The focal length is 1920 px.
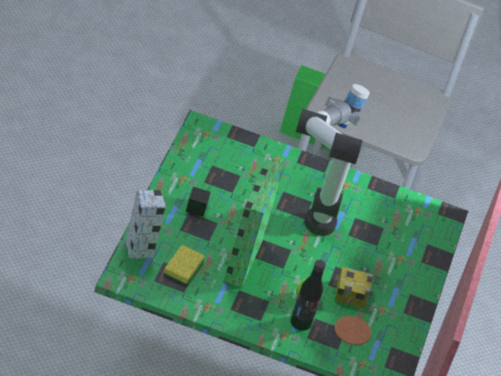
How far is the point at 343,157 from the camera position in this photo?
520.4 centimetres

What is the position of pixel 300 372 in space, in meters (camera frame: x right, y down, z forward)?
(0.162, 0.600, 6.264)

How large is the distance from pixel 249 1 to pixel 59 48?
871 millimetres

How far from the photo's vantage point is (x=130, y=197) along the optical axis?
6694mm

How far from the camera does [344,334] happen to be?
17.124 feet

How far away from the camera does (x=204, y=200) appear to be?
213.24 inches

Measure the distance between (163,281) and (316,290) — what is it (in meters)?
0.429

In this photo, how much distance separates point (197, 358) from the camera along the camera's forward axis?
6.216 m

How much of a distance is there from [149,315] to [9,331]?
473mm

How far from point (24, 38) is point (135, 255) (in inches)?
84.18

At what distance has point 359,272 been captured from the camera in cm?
533.6

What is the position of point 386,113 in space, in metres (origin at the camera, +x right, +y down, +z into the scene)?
(0.464, -0.253, 6.582)

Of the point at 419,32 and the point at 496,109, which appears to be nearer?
the point at 419,32

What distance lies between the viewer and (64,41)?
23.730ft

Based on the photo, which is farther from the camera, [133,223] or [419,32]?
[419,32]

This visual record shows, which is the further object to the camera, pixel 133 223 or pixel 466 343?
pixel 466 343

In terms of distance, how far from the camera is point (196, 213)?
544.2cm
